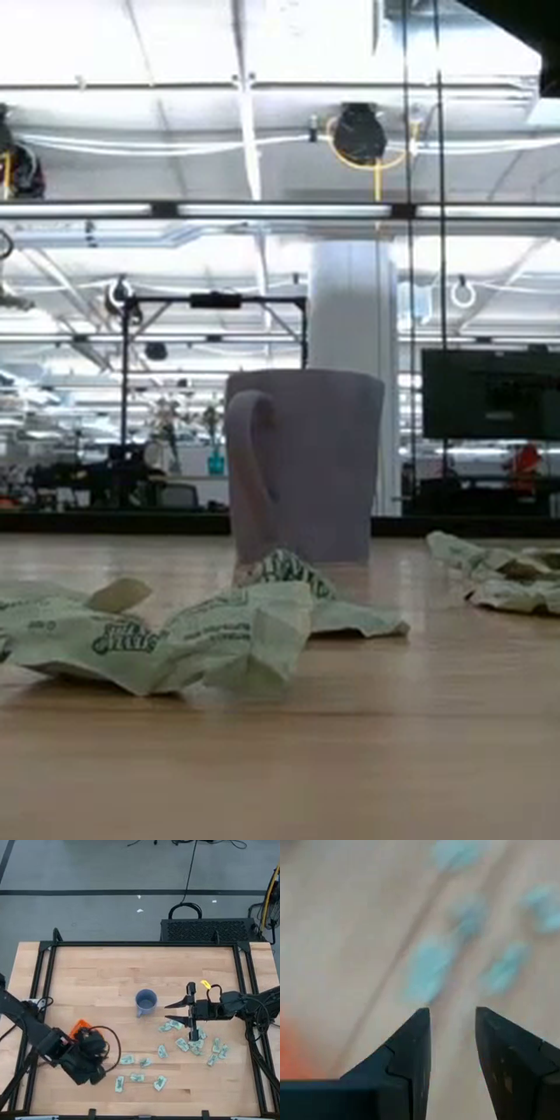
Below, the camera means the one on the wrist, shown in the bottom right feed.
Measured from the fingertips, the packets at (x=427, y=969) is 7 in away.
